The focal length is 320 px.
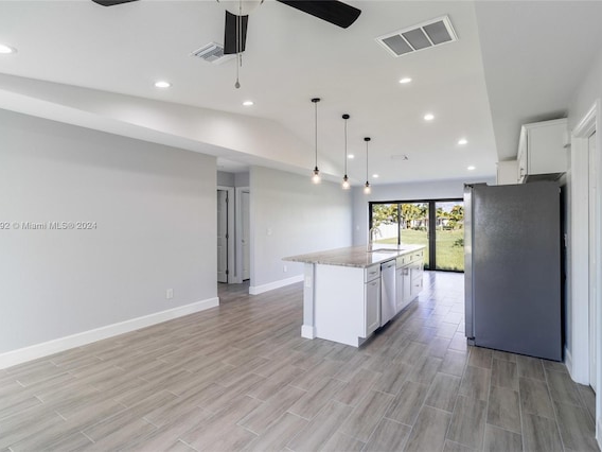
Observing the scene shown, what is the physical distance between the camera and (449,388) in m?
2.63

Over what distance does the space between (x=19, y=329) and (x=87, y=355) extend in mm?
671

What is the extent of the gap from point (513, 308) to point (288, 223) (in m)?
4.41

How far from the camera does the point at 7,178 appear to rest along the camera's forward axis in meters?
3.05

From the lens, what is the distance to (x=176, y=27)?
224 centimetres

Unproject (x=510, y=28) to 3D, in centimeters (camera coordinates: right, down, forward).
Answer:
(116, -109, 176)

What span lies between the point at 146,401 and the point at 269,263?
13.0ft

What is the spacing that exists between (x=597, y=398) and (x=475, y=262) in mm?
1667

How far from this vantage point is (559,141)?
3065 mm

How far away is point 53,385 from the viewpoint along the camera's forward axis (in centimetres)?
270

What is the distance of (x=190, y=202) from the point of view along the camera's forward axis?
15.6 ft

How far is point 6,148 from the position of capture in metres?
3.04

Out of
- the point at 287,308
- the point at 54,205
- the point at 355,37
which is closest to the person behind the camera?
the point at 355,37

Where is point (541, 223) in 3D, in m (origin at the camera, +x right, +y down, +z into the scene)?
(2.39, -0.03, 3.18)

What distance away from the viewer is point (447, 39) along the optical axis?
270cm

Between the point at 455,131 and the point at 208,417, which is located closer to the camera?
the point at 208,417

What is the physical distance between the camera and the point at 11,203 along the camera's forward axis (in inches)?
121

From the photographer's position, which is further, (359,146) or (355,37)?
(359,146)

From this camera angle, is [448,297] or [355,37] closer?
[355,37]

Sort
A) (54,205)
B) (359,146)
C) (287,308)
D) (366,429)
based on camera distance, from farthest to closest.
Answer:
(359,146) → (287,308) → (54,205) → (366,429)

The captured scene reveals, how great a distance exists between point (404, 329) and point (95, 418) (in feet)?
10.9

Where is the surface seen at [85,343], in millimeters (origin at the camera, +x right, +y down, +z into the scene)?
(-2424, 1317, 3570)

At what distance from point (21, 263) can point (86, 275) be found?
0.60 metres
